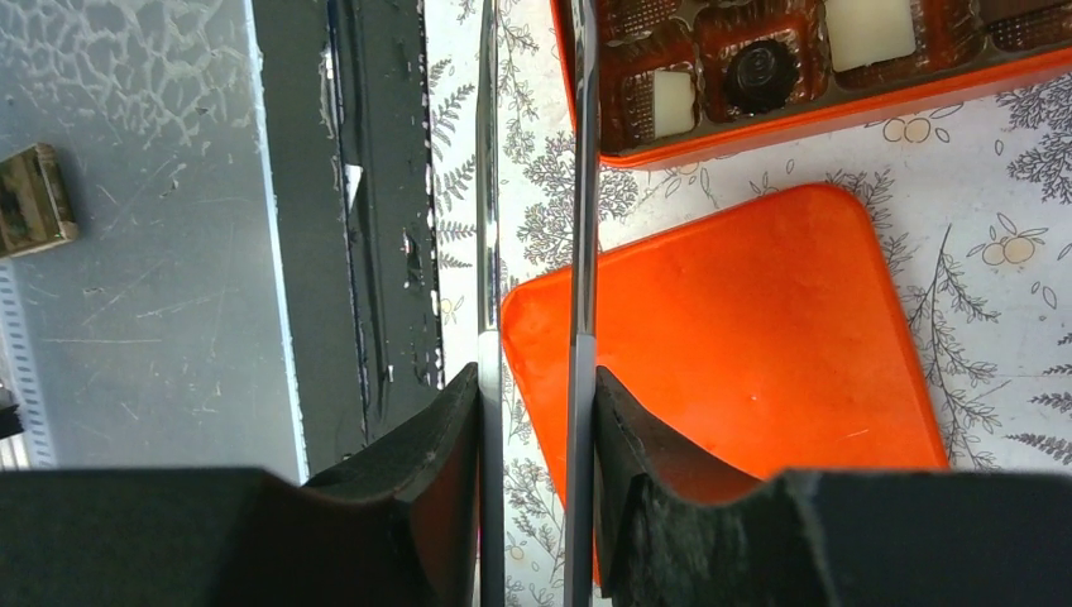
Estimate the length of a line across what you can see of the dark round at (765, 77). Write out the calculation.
Real size ≈ 2.7 cm
Edge pixels: (727, 77), (798, 77)
Size in the image = 798 - 727 = 71 px
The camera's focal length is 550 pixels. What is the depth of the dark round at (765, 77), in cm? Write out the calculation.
Depth = focal length × real size / size in the image = 550 × 2.7 / 71 = 20.9 cm
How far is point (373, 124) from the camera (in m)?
0.316
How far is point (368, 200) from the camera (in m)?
0.327
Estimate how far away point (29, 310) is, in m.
0.497
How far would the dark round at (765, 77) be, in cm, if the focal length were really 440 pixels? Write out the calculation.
Depth = focal length × real size / size in the image = 440 × 2.7 / 71 = 16.7 cm
